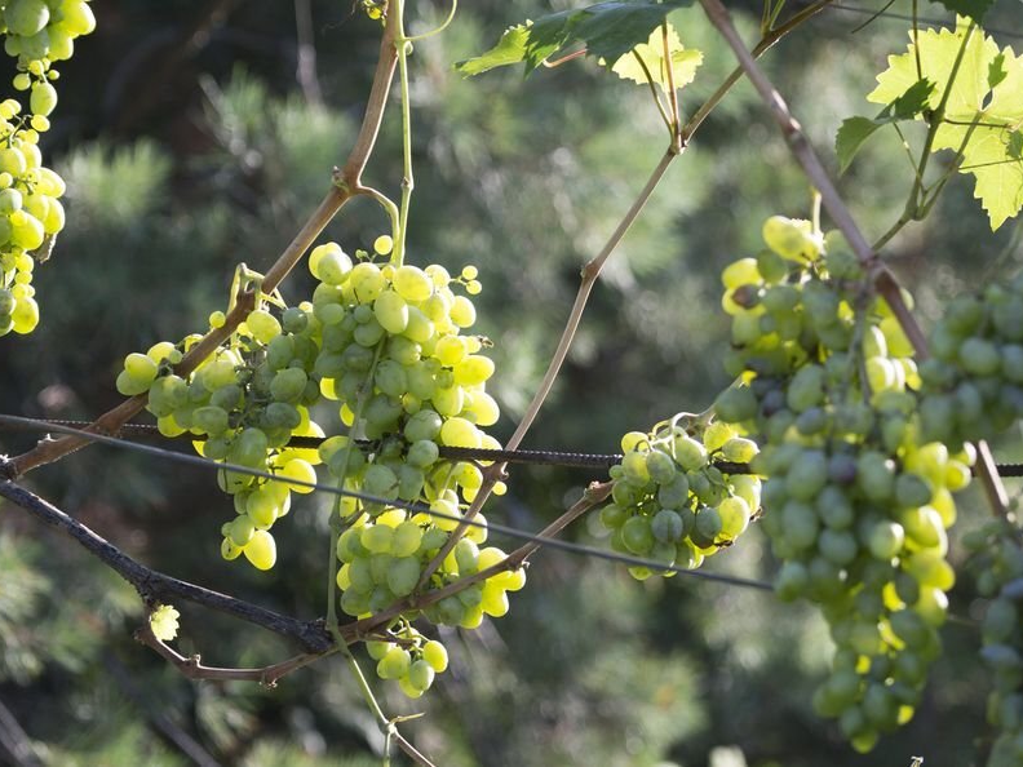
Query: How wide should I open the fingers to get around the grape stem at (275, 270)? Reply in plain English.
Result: Edge to edge, the grape stem at (275, 270) spans 0.9cm.
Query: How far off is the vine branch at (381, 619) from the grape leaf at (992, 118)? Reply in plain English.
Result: In the real scene, the grape leaf at (992, 118) and the vine branch at (381, 619) are separated by 38.4cm, point to point.
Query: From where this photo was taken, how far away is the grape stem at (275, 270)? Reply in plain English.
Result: In this image, the depth of the grape stem at (275, 270) is roughly 108.2cm.
